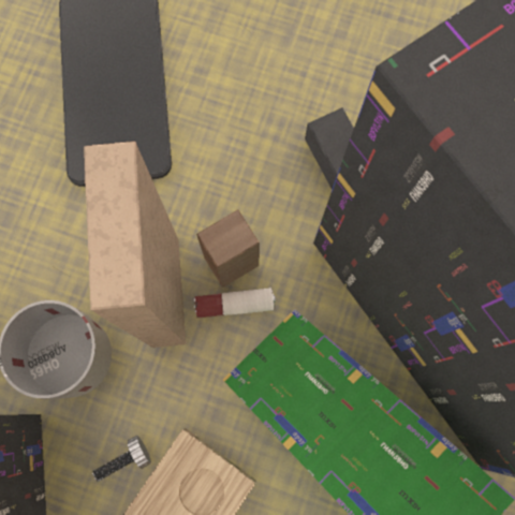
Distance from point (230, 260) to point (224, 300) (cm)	5.1
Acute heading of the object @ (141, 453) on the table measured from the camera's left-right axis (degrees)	29
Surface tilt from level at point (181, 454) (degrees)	0
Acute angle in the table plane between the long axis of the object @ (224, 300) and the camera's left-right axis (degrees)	6
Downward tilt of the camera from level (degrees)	77
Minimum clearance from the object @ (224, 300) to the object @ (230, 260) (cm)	0.5
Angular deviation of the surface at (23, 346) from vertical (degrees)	2
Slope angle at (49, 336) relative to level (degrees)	0
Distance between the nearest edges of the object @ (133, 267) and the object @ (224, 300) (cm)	0.8
